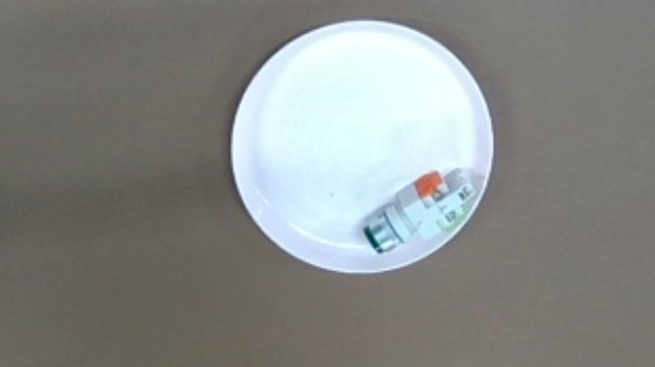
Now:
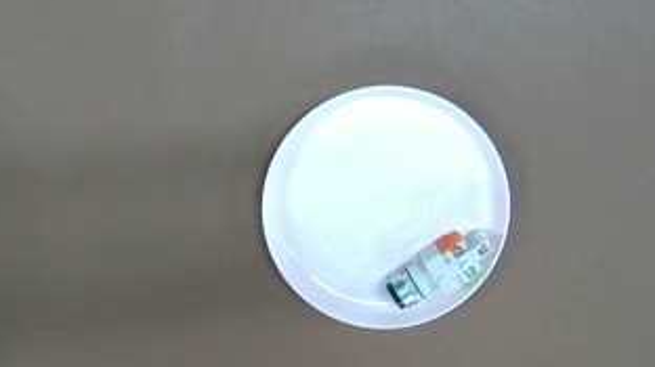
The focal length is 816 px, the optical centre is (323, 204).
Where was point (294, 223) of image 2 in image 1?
[267, 168]
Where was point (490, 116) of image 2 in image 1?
[472, 48]
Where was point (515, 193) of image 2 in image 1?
[498, 130]
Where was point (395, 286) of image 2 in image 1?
[373, 230]
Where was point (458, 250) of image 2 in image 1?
[438, 194]
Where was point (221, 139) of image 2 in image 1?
[186, 79]
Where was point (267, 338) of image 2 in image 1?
[242, 283]
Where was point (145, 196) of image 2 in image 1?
[108, 140]
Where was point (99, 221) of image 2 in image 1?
[61, 167]
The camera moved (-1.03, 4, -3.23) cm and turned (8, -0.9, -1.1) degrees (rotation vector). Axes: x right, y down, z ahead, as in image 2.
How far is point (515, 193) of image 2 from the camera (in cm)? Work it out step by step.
Match in image 1: (498, 130)
Lens distortion: small
Without the rotation = (498, 130) rotated by (-8, 0.9, 1.1) degrees = (511, 248)
Disparity in y = 248 - 193 = 55 px
Pixels from centre = 248 - 204 = 44 px
Depth = (focal length * move down - pixels from centre * move ahead) / disparity = (816 * 4 - 44 * (-3.23)) / 55 = (3264 - (-142.12)) / 55 = 3406.12 / 55 = 61.9 cm
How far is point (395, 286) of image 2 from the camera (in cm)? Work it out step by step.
Match in image 1: (373, 230)
Lens distortion: small
Without the rotation = (373, 230) rotated by (-8, 0.9, 1.1) degrees = (385, 347)
Disparity in y = 347 - 286 = 61 px
Pixels from centre = 347 - 204 = 143 px
Depth = (focal length * move down - pixels from centre * move ahead) / disparity = (816 * 4 - 143 * (-3.23)) / 61 = (3264 - (-461.89)) / 61 = 3725.89 / 61 = 61.1 cm
